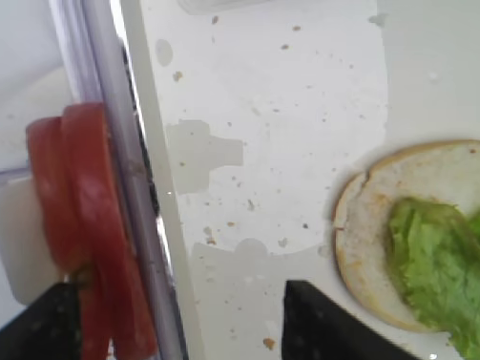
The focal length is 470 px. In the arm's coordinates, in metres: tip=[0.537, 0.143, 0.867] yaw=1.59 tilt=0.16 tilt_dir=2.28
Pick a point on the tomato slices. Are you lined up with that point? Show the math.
Tomato slices: at (88, 240)
Going straight down, the gripper lands at: (155, 219)
Error right in the picture: about -0.025 m
Error up in the picture: about 0.011 m, ignoring height (the point only appears below the landing spot because of the viewpoint)
Picture right, in the arm's axes = (cos(yaw), sin(yaw)) = (cos(1.59), sin(1.59)) = (-0.019, 1.000)
Picture up, in the arm's axes = (-sin(yaw), cos(yaw)) = (-1.000, -0.019)
Move = error right * picture right + error up * picture up = -0.025 * (-0.019, 1.000) + 0.011 * (-1.000, -0.019) = (-0.011, -0.025) m
New position = tip + move = (0.537, 0.143) + (-0.011, -0.025) = (0.526, 0.118) m
Length of the move = sqrt((-0.011)^2 + (-0.025)^2) = 0.027 m
Lined up (within 0.02 m)? 0.027 >= 0.02, so no
